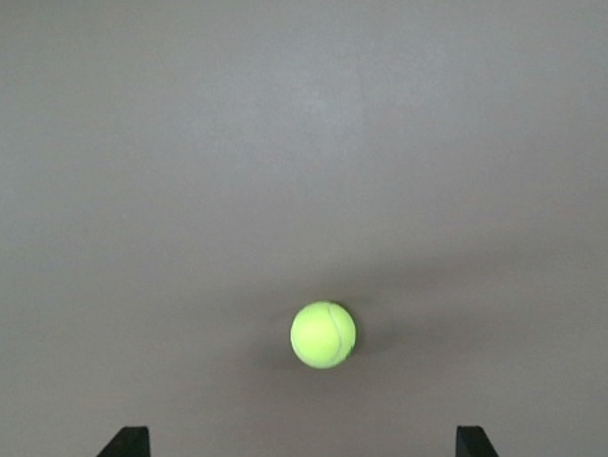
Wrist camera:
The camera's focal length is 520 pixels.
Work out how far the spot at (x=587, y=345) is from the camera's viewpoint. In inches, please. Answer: 20.3 in.
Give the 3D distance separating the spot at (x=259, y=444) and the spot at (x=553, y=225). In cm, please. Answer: 38.7 cm.
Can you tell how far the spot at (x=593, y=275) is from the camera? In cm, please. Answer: 50.6 cm.
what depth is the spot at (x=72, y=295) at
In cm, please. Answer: 55.5 cm.
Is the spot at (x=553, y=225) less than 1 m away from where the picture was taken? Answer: Yep.
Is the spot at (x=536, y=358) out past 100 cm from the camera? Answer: Nope.
